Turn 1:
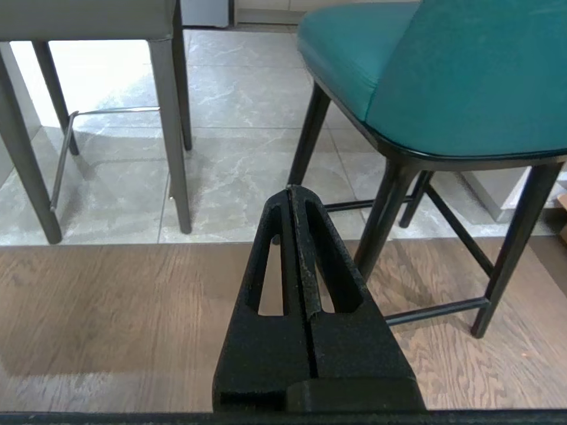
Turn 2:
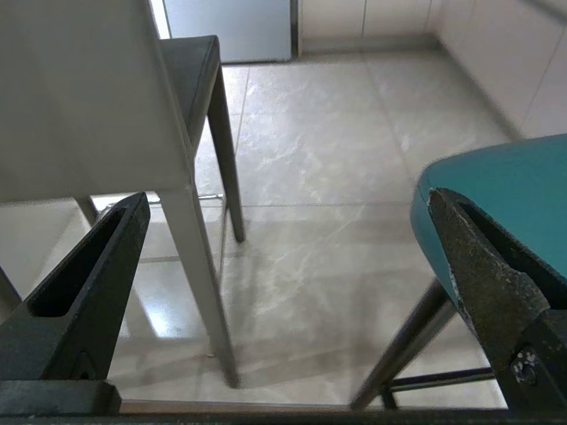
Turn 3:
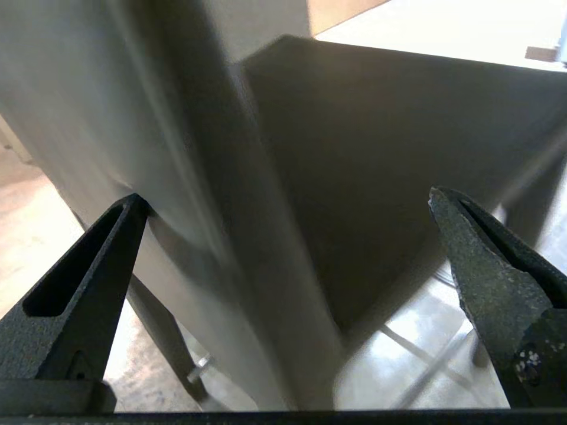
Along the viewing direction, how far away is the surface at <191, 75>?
9.6 centimetres.

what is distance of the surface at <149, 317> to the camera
55.3 centimetres.

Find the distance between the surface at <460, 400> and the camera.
66.6 centimetres.

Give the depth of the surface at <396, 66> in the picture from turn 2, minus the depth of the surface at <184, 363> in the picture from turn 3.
117.1 centimetres.

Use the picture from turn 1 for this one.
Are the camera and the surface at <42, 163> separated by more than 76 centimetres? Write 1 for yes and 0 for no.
1

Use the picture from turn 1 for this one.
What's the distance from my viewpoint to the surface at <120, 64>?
173.9 centimetres.

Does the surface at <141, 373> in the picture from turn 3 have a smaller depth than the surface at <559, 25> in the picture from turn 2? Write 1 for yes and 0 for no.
1

